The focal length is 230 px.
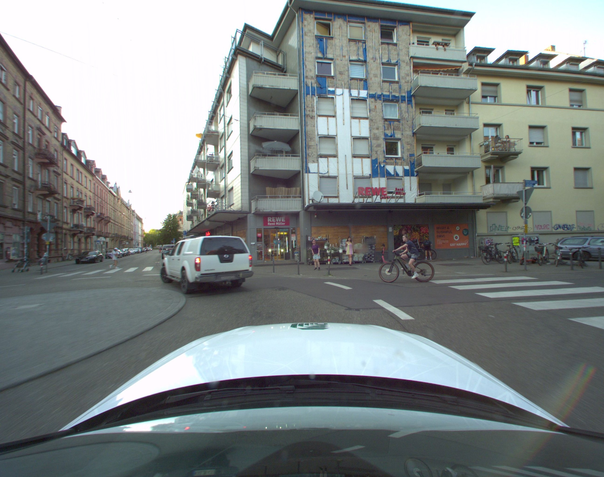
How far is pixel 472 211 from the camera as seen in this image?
1657 cm

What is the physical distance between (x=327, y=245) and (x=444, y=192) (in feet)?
36.2

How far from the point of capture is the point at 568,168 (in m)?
17.9

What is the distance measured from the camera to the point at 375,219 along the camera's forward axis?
15.6 m

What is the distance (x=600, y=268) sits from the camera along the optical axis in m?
10.0

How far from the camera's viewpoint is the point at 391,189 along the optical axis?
52.4 ft

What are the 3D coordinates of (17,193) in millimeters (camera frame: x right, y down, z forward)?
(-27180, -4035, 21299)

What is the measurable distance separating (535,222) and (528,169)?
4.05 m

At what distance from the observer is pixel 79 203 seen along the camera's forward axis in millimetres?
33446

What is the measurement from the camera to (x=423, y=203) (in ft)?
45.5

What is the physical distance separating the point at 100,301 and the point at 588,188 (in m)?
31.1

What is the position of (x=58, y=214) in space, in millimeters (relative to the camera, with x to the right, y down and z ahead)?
(-31869, -2841, 29046)

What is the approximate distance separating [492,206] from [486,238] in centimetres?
256

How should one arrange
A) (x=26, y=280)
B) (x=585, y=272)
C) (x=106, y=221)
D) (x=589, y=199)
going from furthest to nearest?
1. (x=106, y=221)
2. (x=589, y=199)
3. (x=26, y=280)
4. (x=585, y=272)

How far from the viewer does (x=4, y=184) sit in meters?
19.4

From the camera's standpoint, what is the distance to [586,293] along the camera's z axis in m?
5.76

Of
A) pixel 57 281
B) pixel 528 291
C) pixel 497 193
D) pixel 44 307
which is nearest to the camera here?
pixel 44 307

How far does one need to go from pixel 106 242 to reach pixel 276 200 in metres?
58.7

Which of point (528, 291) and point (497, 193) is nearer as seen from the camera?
point (528, 291)

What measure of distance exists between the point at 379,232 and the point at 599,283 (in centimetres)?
969

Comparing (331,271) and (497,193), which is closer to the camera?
(331,271)

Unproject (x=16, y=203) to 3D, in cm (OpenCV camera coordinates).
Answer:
(-2713, -308, 2119)

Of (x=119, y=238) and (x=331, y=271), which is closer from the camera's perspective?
(x=331, y=271)
